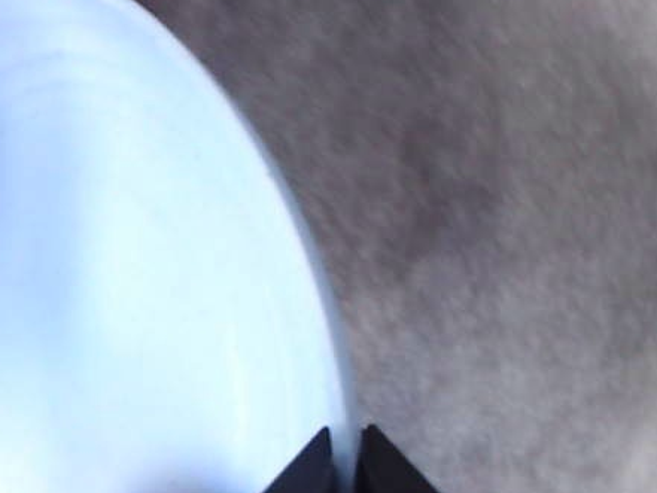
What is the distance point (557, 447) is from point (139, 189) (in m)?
0.131

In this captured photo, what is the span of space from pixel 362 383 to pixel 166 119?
4.66 inches

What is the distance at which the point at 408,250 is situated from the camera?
0.217 meters

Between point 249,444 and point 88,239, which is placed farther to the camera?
point 88,239

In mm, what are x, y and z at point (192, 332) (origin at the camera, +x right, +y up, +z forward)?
(-30, -19, 148)

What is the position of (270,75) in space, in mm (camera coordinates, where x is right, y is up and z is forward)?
(-22, 64, 256)

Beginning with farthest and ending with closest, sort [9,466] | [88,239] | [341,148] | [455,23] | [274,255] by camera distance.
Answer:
[341,148] → [455,23] → [9,466] → [88,239] → [274,255]

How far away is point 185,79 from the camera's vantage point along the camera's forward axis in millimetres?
122

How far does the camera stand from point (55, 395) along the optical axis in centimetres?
17.8

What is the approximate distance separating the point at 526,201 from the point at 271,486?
0.129 m

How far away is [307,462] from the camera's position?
0.340 ft

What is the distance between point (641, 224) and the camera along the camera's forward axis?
0.582ft

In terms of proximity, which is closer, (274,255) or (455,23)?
(274,255)

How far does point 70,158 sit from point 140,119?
29 millimetres

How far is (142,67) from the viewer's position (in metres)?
0.139

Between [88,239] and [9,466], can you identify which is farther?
[9,466]

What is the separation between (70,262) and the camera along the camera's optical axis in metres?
0.171

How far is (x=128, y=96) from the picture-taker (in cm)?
14.5

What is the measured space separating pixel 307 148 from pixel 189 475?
13.0cm

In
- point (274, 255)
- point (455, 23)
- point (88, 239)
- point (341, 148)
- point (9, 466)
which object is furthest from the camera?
point (341, 148)

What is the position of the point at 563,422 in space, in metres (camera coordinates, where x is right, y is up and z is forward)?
(0.066, -0.049, 0.185)

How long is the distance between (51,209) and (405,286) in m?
0.107

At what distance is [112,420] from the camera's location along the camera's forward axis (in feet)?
0.541
